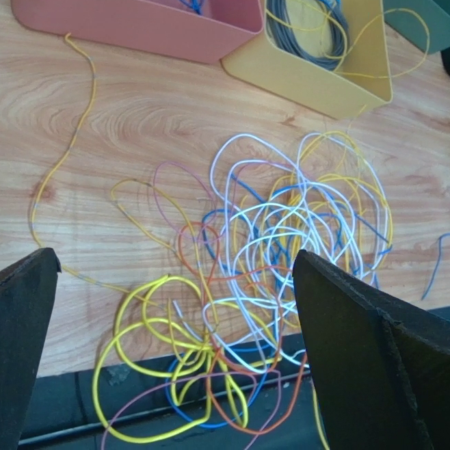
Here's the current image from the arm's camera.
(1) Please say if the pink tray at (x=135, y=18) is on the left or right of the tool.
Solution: left
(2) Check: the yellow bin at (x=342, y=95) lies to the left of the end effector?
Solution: no
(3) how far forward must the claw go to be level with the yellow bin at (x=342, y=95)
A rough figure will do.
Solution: 28 cm
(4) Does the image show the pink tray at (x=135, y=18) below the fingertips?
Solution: no
